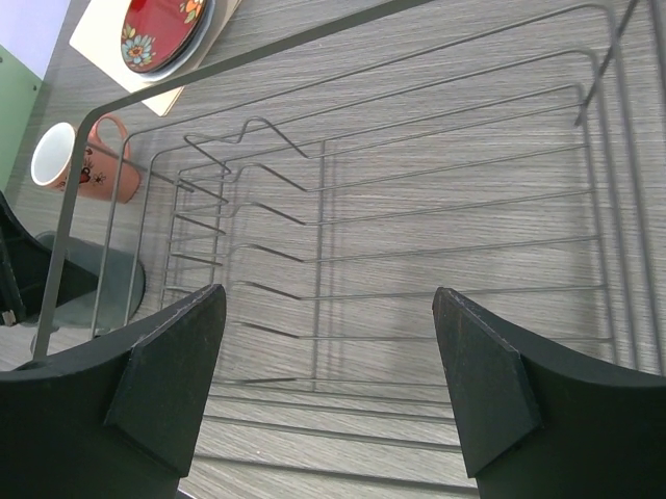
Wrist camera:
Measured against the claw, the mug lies left.
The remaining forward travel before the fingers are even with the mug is 257 mm.
